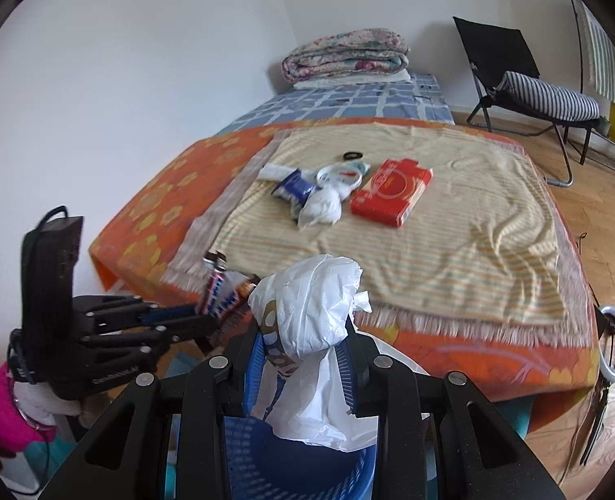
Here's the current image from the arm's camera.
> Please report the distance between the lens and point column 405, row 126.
52.1 cm
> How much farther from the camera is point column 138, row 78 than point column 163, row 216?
8.1 cm
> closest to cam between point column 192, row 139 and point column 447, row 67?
point column 192, row 139
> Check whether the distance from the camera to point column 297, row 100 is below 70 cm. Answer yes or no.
no
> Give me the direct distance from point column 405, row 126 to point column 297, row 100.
78.9 cm
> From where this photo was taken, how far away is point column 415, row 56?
122.9 cm
